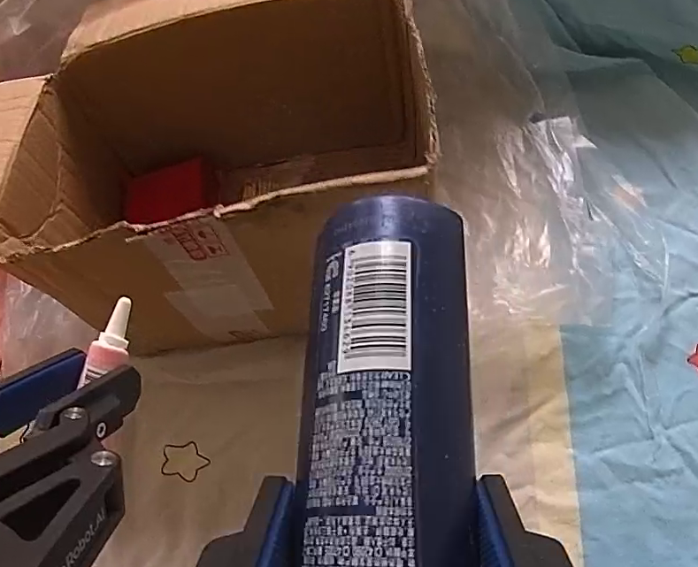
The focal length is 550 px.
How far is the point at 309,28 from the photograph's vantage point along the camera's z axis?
0.325 meters

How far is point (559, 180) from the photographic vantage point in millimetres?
331

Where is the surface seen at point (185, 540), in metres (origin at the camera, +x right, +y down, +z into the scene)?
(-0.108, 0.162, 0.311)

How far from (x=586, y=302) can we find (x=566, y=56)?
0.232 meters

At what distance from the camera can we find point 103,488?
0.117 metres

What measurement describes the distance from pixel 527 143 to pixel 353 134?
132 mm

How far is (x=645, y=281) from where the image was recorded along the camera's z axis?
0.345 m

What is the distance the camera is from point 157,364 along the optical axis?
363 millimetres

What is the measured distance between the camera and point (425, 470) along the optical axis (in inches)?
3.78

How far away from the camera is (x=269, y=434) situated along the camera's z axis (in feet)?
1.103

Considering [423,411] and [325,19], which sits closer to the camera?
[423,411]

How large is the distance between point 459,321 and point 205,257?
0.565 feet

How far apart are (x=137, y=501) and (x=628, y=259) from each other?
38.3 cm

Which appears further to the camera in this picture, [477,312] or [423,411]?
[477,312]

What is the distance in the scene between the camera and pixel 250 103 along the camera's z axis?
1.240ft

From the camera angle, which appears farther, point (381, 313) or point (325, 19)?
point (325, 19)

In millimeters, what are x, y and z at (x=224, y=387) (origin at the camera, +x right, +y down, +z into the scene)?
(-84, 68, 352)

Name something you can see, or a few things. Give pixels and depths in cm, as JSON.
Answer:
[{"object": "dark blue bottle", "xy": [385, 449], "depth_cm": 9.7}]
